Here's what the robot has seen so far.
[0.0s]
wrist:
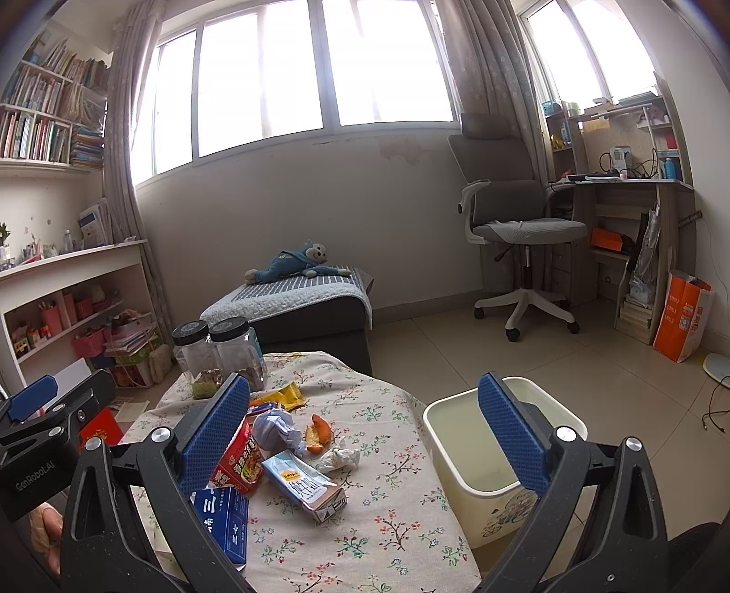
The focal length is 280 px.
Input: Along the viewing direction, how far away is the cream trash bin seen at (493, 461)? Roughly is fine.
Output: Approximately 448 millimeters.
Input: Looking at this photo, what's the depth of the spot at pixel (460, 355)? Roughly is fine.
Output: It's about 1086 millimeters away.
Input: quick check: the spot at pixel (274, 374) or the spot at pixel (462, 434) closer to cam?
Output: It's the spot at pixel (462, 434).
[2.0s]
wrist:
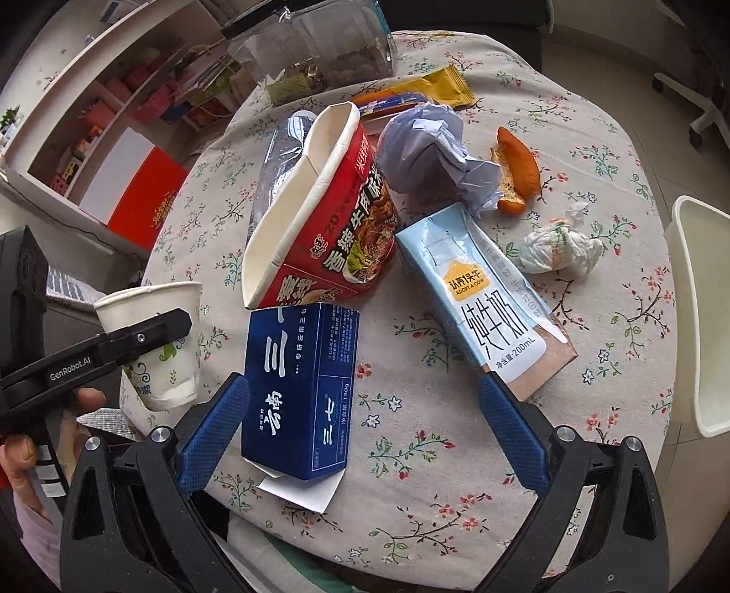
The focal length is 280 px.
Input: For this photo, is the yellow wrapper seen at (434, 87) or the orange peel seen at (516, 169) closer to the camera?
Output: Going with the orange peel.
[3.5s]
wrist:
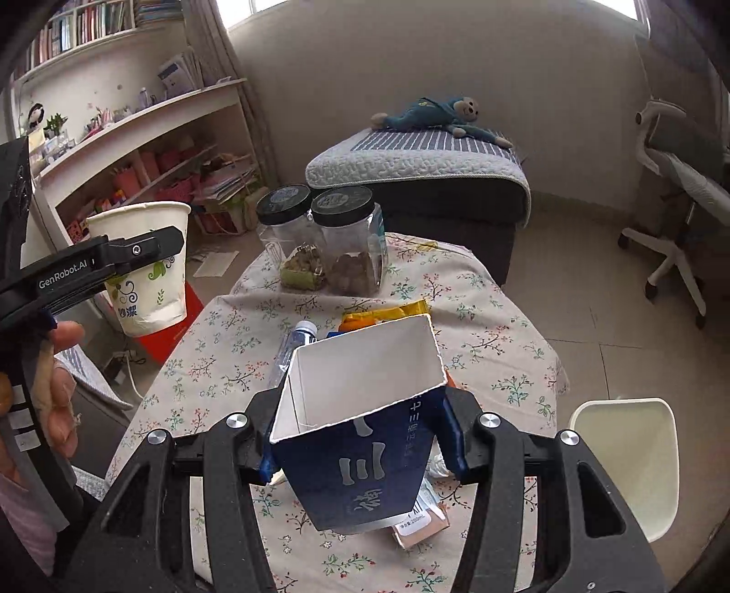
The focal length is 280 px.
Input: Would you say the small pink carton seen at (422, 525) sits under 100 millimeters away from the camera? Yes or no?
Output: no
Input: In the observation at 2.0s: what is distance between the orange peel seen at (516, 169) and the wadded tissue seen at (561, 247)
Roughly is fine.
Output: ~77 millimeters
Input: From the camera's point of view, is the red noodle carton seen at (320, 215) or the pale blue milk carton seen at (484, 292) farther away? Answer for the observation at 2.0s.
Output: It would be the pale blue milk carton.
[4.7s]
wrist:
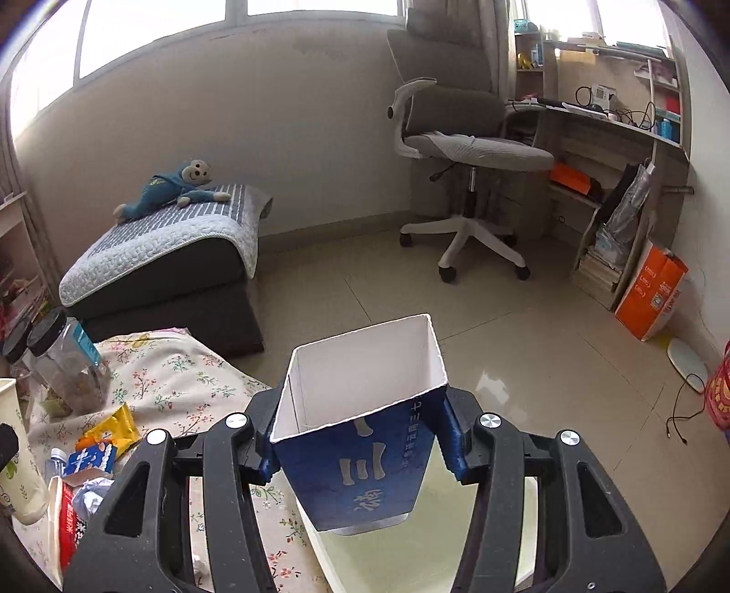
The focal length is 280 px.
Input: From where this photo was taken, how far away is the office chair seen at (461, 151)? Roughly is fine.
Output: About 689 millimeters from the camera.
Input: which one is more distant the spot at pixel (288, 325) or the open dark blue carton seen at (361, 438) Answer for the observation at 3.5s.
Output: It's the spot at pixel (288, 325).
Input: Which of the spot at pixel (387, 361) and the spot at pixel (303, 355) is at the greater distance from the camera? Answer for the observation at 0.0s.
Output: The spot at pixel (387, 361) is the farther one.
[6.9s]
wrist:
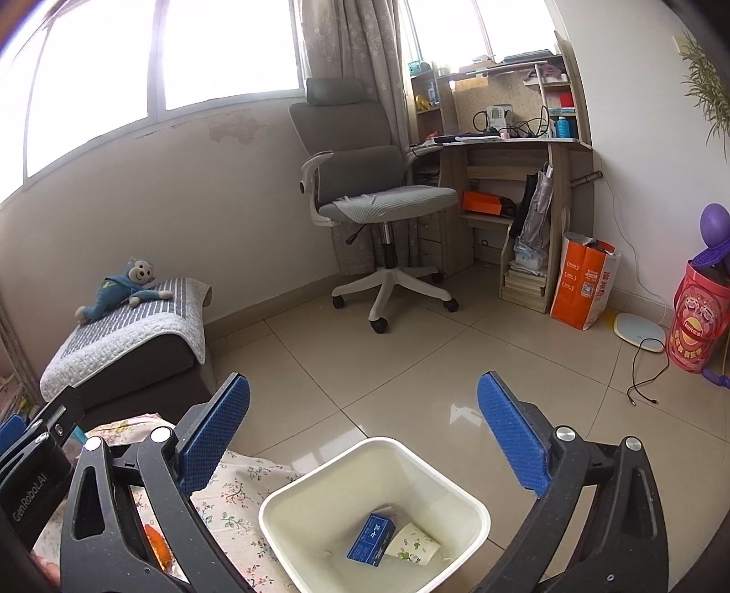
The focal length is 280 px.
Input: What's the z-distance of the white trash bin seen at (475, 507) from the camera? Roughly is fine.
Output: I'd say 237 millimeters.
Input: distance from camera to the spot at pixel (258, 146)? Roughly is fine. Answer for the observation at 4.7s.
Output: Depth: 947 millimeters.
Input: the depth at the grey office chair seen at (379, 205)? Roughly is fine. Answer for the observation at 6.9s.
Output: The grey office chair seen at (379, 205) sits about 847 millimeters away.
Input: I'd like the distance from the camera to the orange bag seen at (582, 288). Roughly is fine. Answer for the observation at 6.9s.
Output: 809 millimeters from the camera.
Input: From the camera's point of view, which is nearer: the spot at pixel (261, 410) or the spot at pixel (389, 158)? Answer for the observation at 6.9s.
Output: That would be the spot at pixel (261, 410).
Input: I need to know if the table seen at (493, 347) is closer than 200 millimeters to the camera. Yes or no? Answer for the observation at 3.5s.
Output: no
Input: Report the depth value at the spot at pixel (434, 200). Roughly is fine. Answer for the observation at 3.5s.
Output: Roughly 610 millimeters.
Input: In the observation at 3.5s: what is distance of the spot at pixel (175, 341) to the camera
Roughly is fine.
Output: Estimated at 760 millimeters.
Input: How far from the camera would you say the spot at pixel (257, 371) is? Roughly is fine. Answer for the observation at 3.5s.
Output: Roughly 380 millimeters from the viewpoint.
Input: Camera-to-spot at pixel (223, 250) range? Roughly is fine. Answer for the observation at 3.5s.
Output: The depth is 1182 millimeters.
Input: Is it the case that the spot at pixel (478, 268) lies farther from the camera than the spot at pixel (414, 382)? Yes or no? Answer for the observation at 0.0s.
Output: yes
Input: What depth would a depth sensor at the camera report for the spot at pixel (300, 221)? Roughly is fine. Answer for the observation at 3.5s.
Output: 398 millimeters from the camera.
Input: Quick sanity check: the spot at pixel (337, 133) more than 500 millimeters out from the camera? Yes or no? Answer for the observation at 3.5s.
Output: yes
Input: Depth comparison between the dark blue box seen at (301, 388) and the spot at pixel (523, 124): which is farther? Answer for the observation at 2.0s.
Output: The spot at pixel (523, 124) is farther.
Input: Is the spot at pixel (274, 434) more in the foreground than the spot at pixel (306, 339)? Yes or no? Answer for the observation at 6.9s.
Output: yes
